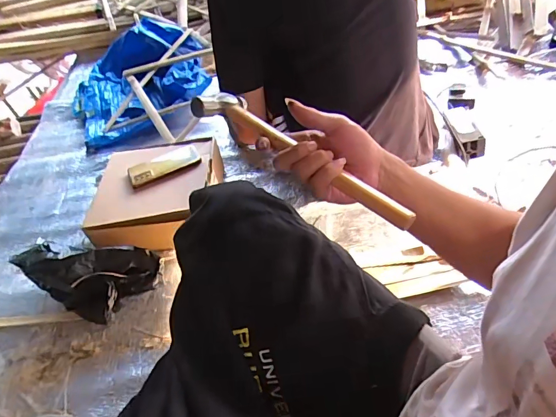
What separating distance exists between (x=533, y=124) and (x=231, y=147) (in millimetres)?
779

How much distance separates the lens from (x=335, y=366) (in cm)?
43.5

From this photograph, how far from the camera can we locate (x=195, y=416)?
16.53 inches

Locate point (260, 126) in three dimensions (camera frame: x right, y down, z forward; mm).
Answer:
(-18, -91, 445)

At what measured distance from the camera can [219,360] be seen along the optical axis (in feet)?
1.509

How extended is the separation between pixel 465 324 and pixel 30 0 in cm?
214.2

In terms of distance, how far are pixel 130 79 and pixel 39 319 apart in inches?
30.83

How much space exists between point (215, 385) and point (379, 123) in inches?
21.01

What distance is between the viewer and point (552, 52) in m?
1.143

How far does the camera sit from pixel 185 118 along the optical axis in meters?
1.197

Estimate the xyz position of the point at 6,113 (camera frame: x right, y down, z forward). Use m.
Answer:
(-1.343, -0.472, 2.064)

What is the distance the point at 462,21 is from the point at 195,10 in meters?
0.970

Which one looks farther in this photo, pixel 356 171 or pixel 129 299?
pixel 129 299

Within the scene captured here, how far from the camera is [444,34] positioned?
124.1cm

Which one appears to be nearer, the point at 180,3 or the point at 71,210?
the point at 71,210

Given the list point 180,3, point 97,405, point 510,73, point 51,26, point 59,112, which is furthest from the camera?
point 51,26

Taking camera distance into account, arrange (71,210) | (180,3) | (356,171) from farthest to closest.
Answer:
1. (180,3)
2. (71,210)
3. (356,171)

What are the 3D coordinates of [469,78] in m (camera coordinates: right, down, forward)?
(0.562, -0.381, 1.145)

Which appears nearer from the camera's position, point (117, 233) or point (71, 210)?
point (117, 233)

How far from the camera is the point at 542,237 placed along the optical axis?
0.271m

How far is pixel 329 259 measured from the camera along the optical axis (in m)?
0.487

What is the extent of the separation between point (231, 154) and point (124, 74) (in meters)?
0.505

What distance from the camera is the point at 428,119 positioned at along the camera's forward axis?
83.2 cm
